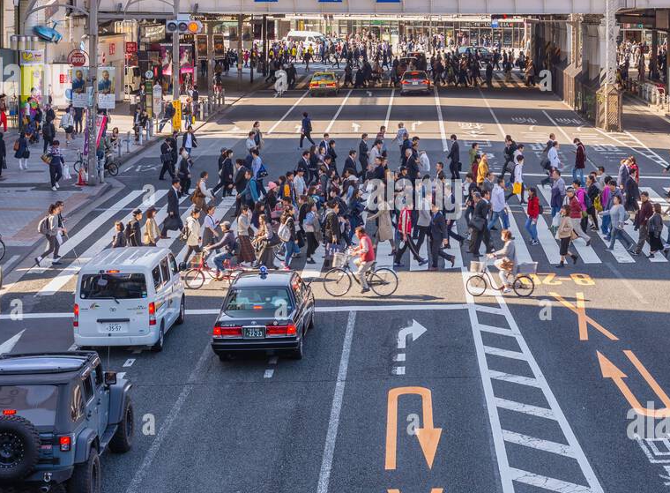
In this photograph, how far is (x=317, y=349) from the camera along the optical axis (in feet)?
86.1

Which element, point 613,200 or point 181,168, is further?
point 181,168

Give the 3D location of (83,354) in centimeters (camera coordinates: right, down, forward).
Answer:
(-326, 141, 1874)

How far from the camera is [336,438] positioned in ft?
66.5

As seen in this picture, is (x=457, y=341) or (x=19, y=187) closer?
(x=457, y=341)

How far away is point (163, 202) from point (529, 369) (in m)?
23.3

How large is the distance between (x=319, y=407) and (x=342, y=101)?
5868 centimetres

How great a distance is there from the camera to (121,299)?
25.8m

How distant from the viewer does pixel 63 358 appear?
18.3 meters

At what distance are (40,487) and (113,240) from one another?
58.2 feet

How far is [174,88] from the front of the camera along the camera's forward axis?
67097 mm

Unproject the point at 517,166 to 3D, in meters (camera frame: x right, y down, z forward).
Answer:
(5.41, -2.38, 42.00)

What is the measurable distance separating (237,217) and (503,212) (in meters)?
7.24

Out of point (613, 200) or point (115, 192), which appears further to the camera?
point (115, 192)

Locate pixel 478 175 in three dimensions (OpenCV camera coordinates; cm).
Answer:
(412, -205, 4088)

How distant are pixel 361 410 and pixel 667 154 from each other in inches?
1508

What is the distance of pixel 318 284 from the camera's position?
106 feet

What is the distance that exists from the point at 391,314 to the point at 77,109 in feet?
134

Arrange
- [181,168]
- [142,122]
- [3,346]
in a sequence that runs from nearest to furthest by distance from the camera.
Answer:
1. [3,346]
2. [181,168]
3. [142,122]

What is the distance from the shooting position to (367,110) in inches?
2930

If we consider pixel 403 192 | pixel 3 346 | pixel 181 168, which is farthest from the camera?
pixel 181 168

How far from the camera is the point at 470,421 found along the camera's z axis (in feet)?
68.9

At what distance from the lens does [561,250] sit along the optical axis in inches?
1367
